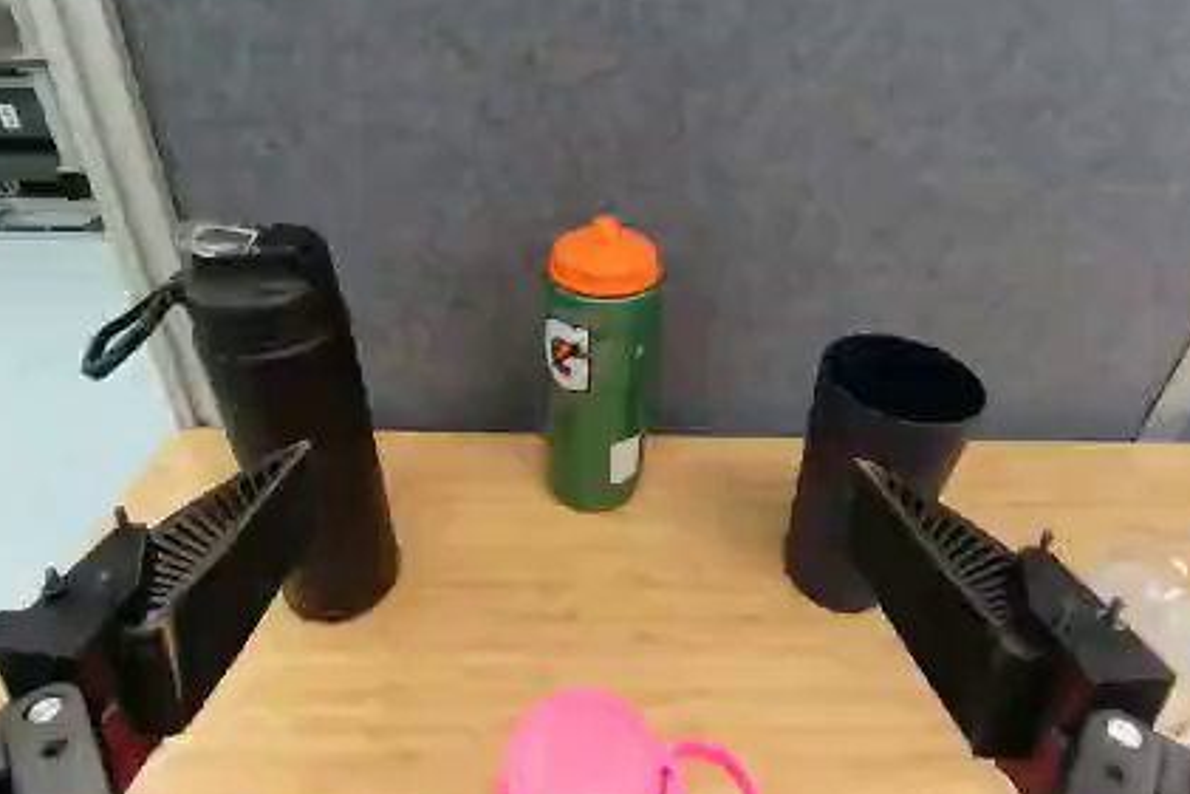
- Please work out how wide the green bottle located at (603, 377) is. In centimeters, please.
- Best guess: 7.3 cm.
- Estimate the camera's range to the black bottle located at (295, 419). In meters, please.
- Its depth is about 0.342 m.
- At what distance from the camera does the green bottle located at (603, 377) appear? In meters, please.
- Approximately 0.442 m.
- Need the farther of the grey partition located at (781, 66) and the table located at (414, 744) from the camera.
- The grey partition is further.
